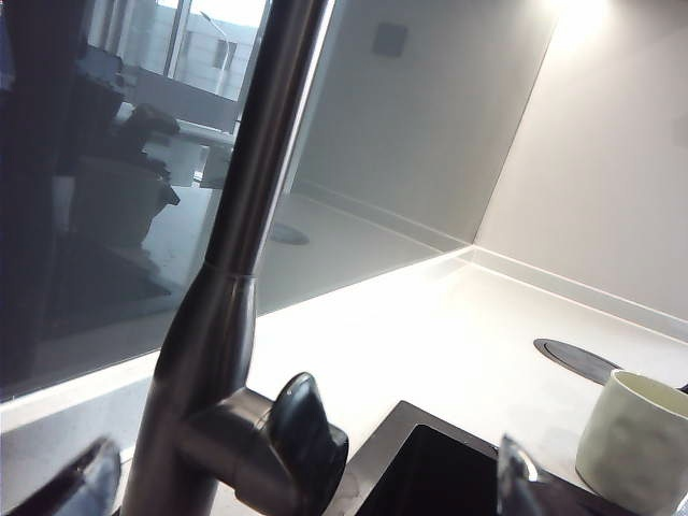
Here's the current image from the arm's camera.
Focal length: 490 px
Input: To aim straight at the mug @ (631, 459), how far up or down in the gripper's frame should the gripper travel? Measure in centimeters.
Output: 25.8 centimeters down
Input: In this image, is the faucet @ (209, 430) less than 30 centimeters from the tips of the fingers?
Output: Yes
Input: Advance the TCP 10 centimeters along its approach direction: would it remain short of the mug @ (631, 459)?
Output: Yes
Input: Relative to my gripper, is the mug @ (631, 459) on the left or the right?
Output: Right
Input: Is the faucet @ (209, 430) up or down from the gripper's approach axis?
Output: Down
